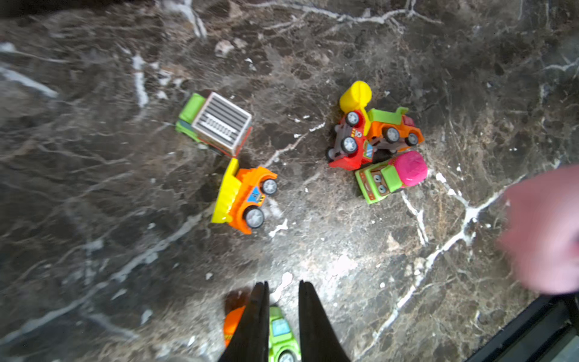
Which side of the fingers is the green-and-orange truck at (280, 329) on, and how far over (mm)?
left 3 millimetres

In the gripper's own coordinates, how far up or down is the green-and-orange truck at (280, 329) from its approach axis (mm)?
down 59 millimetres

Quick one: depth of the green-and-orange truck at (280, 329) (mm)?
136 millimetres

